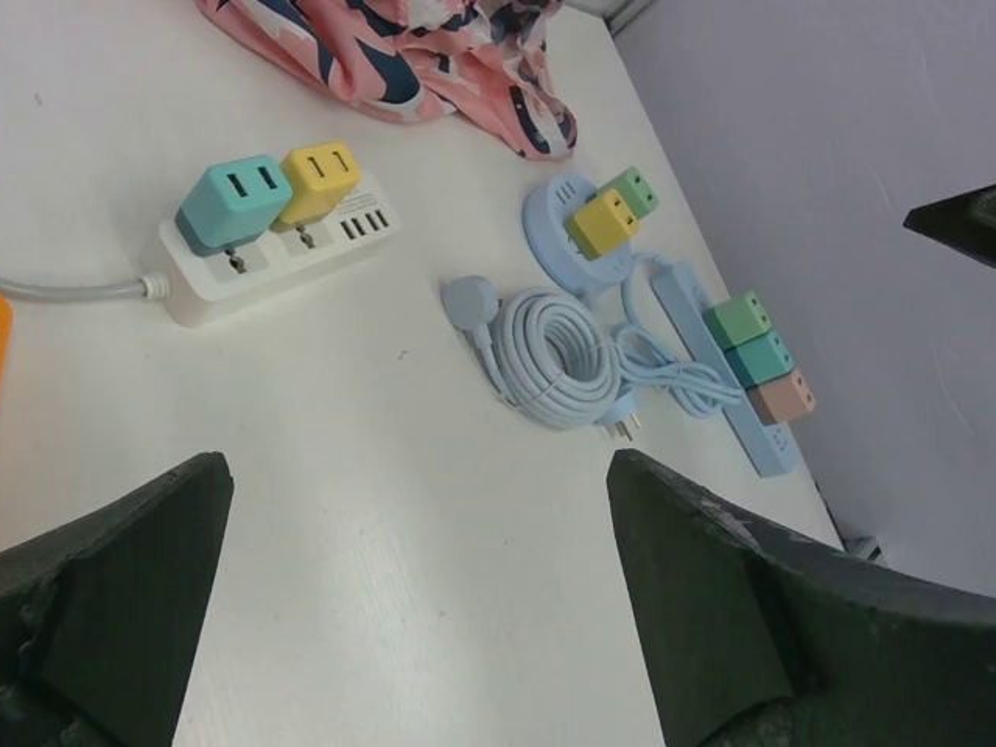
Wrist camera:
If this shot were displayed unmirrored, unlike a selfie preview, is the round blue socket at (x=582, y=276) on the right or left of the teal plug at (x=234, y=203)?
right
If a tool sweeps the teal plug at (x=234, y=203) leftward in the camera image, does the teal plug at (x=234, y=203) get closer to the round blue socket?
no
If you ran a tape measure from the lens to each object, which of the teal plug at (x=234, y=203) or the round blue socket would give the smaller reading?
the teal plug
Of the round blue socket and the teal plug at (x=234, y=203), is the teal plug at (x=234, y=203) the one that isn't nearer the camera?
no
